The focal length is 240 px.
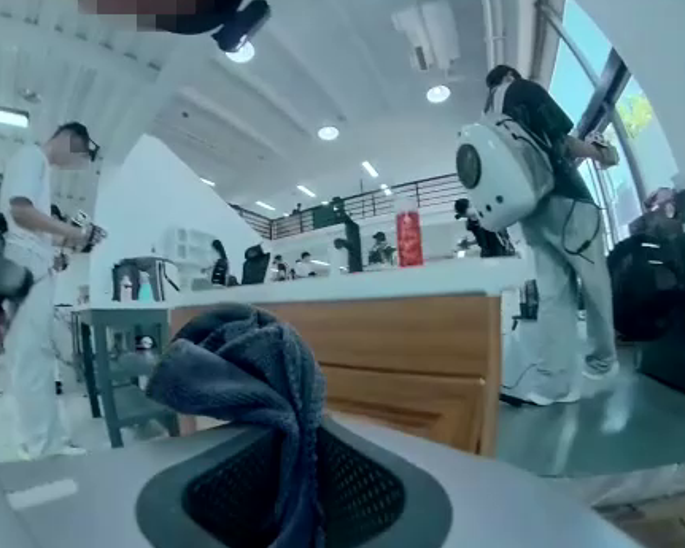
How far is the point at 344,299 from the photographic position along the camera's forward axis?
272 millimetres

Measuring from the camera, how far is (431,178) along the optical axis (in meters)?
6.108

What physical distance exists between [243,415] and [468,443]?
0.716ft

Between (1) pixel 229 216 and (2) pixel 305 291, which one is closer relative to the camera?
(2) pixel 305 291

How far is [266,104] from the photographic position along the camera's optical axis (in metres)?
5.784

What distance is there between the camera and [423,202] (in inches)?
245.49

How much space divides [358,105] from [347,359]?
7.645 meters

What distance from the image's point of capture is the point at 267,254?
2.457 meters

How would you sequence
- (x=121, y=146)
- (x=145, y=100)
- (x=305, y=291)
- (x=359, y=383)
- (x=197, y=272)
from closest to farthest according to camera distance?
1. (x=359, y=383)
2. (x=305, y=291)
3. (x=145, y=100)
4. (x=121, y=146)
5. (x=197, y=272)

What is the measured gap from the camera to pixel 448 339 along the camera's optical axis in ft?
0.708

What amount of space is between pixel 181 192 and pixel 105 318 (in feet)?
12.961

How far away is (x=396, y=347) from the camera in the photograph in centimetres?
23.7

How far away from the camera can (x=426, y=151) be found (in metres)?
6.198

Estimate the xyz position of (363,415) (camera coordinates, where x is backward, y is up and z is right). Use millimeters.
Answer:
(-240, -155, 27)

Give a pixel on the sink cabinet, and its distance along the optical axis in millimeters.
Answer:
(387,350), 240 millimeters

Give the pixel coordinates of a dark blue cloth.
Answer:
(250, 380)

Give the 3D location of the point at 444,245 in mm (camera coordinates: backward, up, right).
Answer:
(-6305, 781, 2696)

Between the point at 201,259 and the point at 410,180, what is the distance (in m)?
5.707

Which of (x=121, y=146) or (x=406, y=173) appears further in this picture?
(x=406, y=173)
